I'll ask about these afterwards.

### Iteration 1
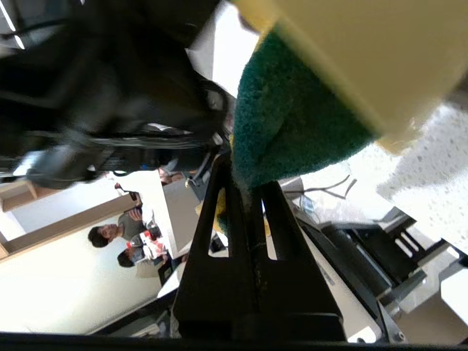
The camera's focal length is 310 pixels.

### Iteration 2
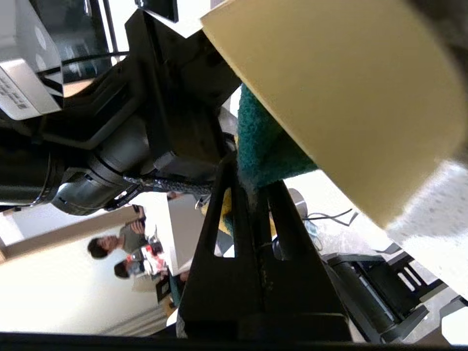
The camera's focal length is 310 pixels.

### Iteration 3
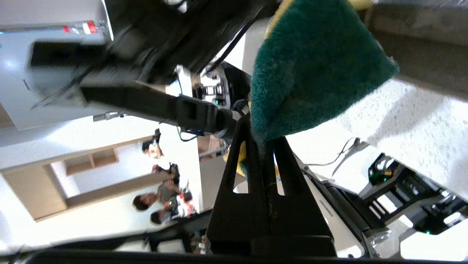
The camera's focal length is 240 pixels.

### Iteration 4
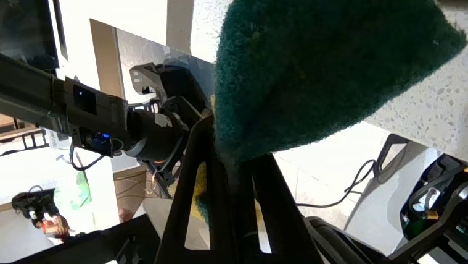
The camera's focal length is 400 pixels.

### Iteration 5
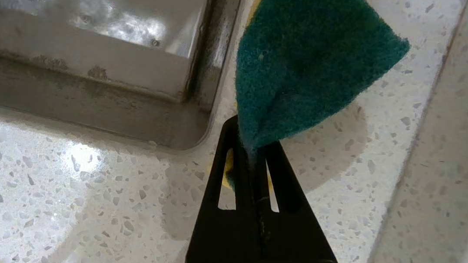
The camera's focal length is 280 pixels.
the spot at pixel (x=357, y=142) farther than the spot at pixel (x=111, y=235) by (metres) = 0.024
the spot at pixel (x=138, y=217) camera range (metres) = 0.132
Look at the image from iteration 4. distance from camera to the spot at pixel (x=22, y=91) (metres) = 0.460
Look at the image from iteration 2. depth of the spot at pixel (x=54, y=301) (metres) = 3.600
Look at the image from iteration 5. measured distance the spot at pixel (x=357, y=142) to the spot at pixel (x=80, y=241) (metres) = 0.150
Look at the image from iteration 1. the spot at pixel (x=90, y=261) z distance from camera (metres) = 3.691
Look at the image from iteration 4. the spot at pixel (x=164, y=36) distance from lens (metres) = 0.674
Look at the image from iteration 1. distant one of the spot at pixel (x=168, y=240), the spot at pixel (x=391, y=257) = spot at pixel (x=168, y=240)
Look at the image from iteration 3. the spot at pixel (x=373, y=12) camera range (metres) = 0.507
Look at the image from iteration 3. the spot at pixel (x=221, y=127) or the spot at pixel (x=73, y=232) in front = spot at pixel (x=221, y=127)
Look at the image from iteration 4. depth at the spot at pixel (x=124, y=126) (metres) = 0.611
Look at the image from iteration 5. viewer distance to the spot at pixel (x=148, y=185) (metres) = 0.132
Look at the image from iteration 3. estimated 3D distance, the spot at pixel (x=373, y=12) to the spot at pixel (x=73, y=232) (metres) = 4.173
